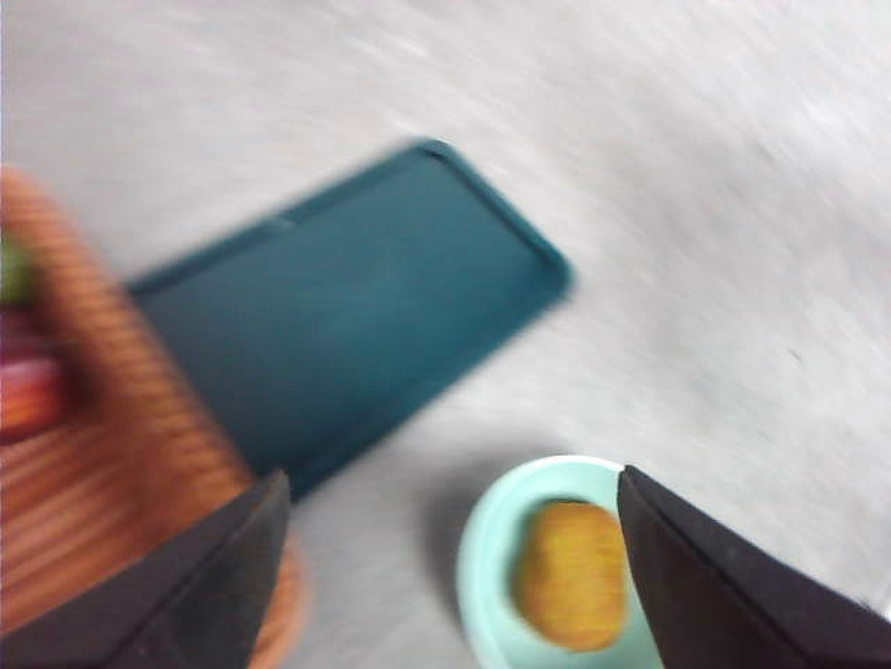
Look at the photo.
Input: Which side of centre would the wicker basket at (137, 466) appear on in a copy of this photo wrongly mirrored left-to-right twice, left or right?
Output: Left.
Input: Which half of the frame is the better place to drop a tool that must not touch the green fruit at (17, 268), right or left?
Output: Right.
